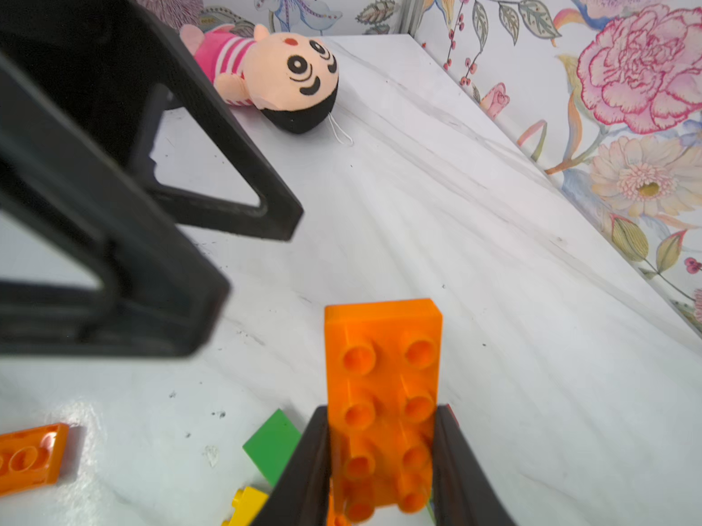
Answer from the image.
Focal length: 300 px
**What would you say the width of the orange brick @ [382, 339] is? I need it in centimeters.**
It measures about 3cm.

